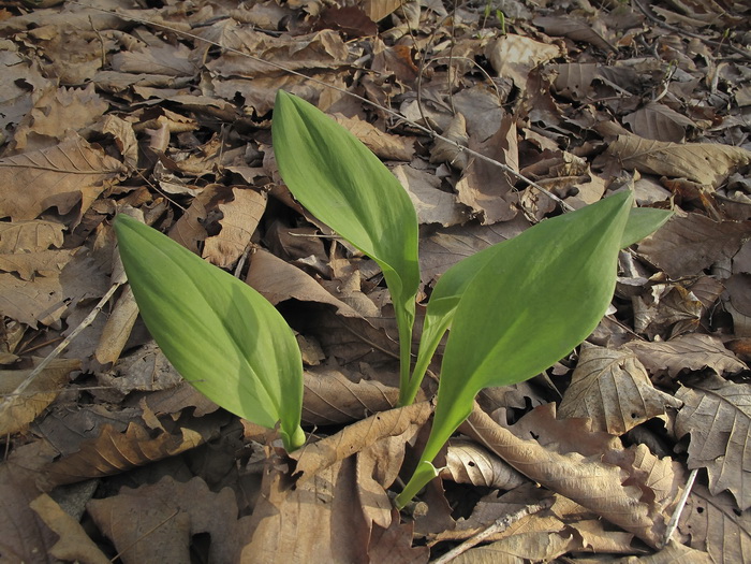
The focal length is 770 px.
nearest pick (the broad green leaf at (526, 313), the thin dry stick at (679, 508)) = the broad green leaf
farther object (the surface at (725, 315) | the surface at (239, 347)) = the surface at (725, 315)
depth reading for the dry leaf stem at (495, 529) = 0.38 m
